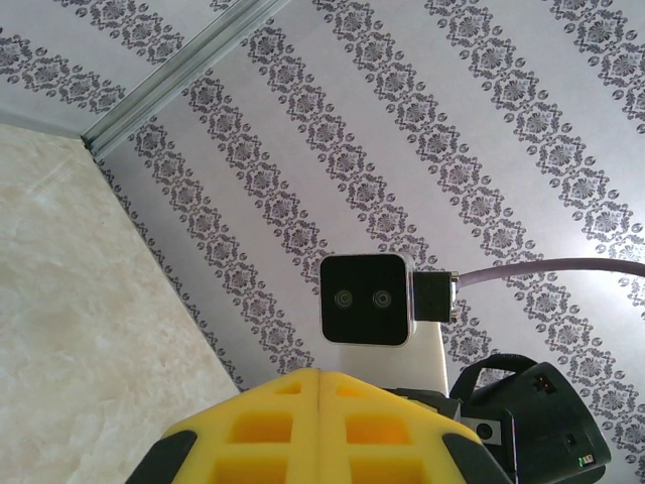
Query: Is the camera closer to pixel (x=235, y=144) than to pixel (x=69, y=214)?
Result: no
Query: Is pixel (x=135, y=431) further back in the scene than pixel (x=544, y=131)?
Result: no
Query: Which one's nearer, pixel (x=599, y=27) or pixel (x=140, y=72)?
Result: pixel (x=599, y=27)
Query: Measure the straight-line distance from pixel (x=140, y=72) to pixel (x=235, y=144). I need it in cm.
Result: around 19.4 cm
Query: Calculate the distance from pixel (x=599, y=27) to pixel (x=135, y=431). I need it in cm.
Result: around 80.5 cm
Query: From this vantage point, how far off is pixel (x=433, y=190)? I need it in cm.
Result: around 62.7 cm
